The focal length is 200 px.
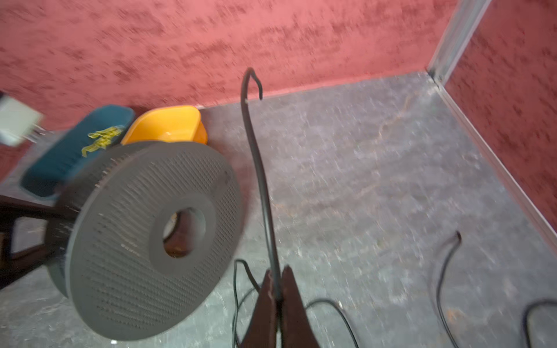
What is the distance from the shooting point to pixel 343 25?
41.4cm

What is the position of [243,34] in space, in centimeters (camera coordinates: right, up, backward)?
(-6.9, 27.3, -42.4)

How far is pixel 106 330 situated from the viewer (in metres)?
0.172

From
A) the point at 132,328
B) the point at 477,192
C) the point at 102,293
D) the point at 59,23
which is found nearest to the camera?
the point at 102,293

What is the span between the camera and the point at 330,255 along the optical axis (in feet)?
0.962

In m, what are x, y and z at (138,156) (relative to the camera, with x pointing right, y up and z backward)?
(-0.128, 0.011, -0.184)

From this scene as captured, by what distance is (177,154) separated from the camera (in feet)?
0.698

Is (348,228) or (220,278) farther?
(348,228)

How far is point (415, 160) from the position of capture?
13.75 inches

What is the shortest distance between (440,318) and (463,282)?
0.181 feet

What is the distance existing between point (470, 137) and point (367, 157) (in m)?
0.183

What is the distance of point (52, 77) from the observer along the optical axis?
505mm

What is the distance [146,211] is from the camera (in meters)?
0.190

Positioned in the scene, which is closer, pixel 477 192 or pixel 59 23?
pixel 477 192

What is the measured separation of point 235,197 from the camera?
0.292 m

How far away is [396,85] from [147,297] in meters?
0.570

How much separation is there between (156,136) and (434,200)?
23.42 inches

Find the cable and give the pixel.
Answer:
(257, 168)
